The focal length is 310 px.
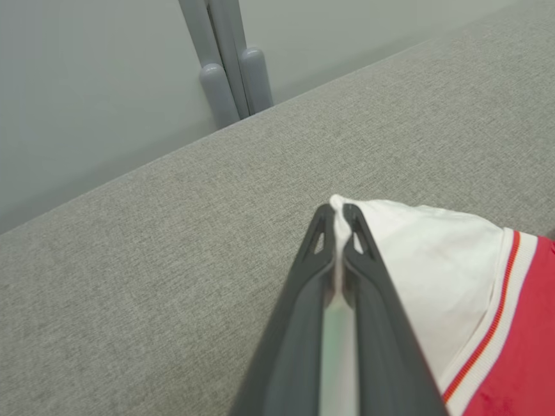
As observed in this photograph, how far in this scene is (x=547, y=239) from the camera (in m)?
0.148

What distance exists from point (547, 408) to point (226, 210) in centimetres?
18.7

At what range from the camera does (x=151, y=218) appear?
0.202 m

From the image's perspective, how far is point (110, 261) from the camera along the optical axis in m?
0.189

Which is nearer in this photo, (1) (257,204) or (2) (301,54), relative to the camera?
(1) (257,204)

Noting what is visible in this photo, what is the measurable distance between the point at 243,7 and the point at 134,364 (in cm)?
44.4

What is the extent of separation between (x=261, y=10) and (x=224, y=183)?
35.6cm

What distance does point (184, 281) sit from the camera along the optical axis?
6.90 inches

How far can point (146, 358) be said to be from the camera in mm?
157

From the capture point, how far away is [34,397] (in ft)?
0.512

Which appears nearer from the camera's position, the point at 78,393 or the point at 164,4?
the point at 78,393

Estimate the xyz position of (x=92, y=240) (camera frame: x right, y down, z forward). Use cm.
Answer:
(-10.7, 1.9, 20.0)

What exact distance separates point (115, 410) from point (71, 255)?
0.091 meters

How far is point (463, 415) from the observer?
0.120m

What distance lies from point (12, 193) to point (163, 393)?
43.8 cm

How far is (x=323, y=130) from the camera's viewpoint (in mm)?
225

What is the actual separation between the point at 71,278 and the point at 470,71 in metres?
0.325

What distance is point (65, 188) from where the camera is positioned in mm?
490

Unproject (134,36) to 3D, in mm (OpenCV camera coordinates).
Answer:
(-169, -205, 387)

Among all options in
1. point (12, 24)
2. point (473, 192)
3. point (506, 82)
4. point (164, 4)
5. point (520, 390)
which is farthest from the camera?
point (164, 4)

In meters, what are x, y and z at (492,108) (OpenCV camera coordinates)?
(0.165, -0.077, 0.214)

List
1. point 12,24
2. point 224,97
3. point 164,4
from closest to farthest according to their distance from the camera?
point 12,24
point 164,4
point 224,97

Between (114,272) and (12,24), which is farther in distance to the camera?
(12,24)
